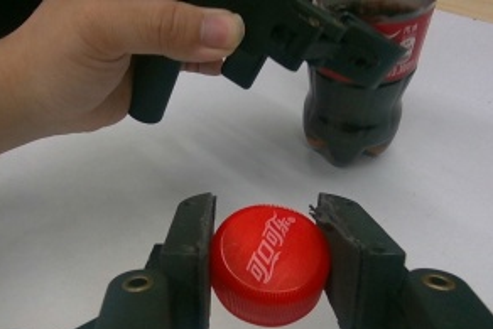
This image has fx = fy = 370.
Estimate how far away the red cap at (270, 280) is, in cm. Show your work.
Actual size ≈ 2.9 cm
Edges: (270, 204), (270, 326)
Size in pixels = 326 - 204 = 122 px
Distance = focal length × actual size / size in pixels = 370 × 2.9 / 122 = 8.8 cm
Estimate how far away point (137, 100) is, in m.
0.21
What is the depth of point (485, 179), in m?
0.23
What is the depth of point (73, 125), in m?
0.20
